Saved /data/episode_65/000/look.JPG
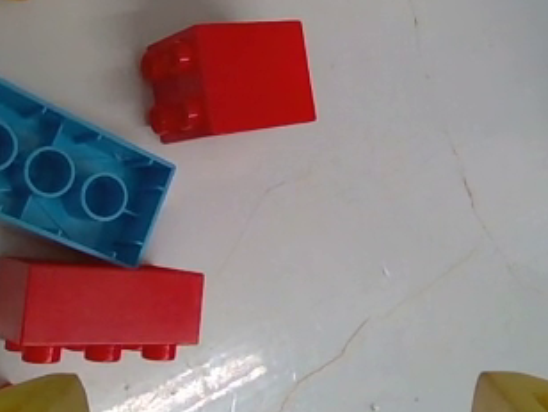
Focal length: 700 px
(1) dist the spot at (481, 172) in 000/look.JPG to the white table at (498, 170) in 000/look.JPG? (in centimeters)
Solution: The segment joining the spot at (481, 172) in 000/look.JPG and the white table at (498, 170) in 000/look.JPG has a length of 1.3cm.
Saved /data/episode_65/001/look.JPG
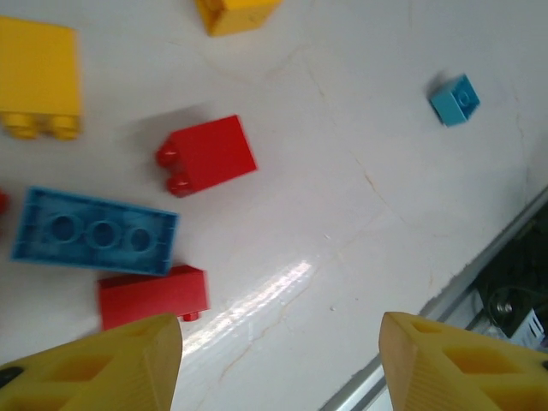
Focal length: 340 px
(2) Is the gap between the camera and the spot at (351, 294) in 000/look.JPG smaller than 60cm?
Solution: Yes.
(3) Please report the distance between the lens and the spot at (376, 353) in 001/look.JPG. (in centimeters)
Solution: The estimated depth of the spot at (376, 353) in 001/look.JPG from the camera is 25.3cm.
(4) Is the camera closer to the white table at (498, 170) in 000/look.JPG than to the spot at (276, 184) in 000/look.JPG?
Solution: No.
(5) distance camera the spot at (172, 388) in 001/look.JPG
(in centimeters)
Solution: From the lens, the spot at (172, 388) in 001/look.JPG is about 8.9cm away.
